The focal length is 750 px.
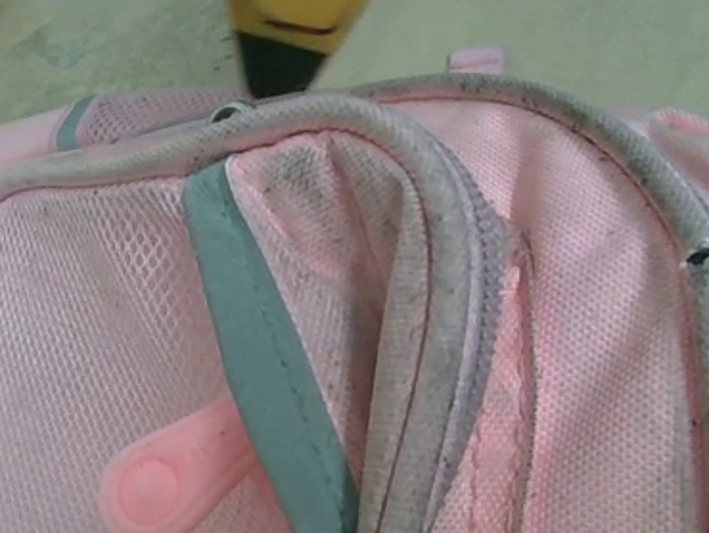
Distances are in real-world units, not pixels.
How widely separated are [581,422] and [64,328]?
0.090 metres

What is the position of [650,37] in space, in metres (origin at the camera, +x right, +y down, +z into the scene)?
(0.138, -0.106, 0.354)

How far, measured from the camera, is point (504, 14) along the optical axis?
38.6 cm

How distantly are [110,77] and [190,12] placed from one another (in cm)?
6.2

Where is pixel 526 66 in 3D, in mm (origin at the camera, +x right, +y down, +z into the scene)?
(81, -94, 360)

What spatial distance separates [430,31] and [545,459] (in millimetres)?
325

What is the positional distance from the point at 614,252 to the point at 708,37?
0.945 feet

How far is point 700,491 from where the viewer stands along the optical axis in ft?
0.296

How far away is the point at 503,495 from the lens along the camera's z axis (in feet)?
0.321

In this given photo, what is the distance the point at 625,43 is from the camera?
355 mm

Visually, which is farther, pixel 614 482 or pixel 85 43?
pixel 85 43

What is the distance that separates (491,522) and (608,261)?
0.133 feet

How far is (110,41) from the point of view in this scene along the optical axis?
447mm

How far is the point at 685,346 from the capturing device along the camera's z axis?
0.099m

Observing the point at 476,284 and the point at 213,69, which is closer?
the point at 476,284

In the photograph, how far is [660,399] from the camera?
0.319 ft

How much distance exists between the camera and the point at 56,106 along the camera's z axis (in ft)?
1.382

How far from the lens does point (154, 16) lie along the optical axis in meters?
0.452

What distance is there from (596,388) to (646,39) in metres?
0.299

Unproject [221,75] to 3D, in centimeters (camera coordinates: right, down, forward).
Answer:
(-7.0, -10.0, 40.7)
